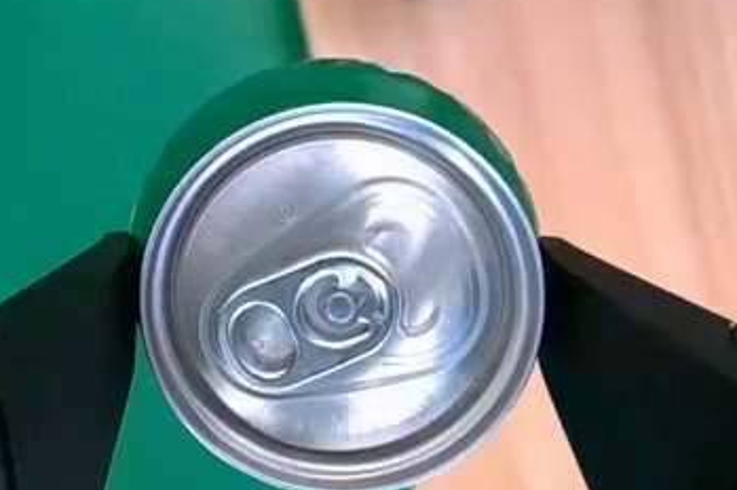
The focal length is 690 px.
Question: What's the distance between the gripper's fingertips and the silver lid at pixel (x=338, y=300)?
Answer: 1.3 cm

